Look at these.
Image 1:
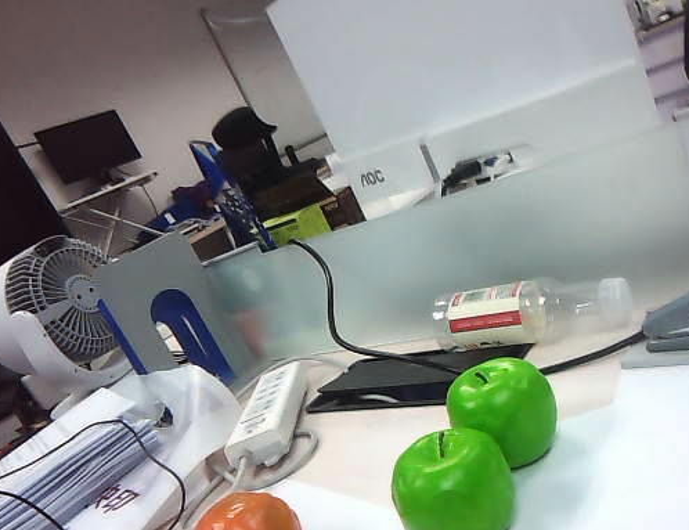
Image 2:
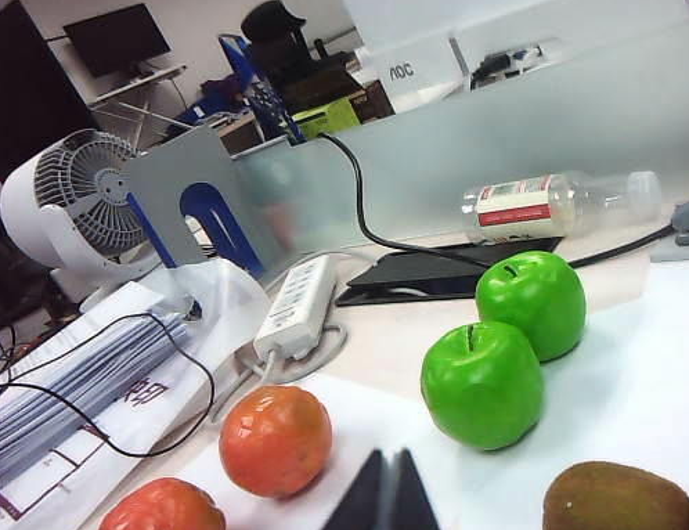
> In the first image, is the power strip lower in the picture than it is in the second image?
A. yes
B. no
A
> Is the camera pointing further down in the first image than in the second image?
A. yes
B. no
B
